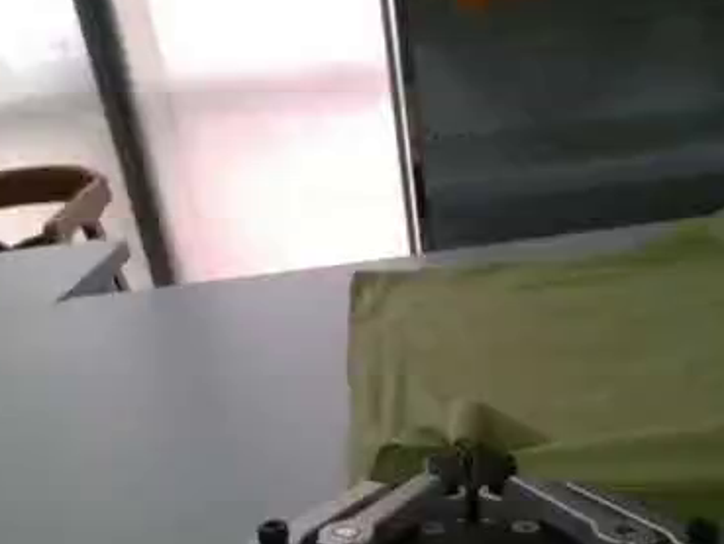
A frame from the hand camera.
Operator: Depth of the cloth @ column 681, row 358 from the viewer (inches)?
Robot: 14.1 in
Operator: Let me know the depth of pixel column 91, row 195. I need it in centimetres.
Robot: 149.0 cm
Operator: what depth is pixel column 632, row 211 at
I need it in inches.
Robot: 58.0 in
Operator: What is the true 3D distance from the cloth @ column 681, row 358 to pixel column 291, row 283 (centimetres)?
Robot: 32.8 cm
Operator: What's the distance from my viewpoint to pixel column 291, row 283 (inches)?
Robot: 22.5 in
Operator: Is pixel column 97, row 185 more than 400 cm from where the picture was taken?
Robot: Nope
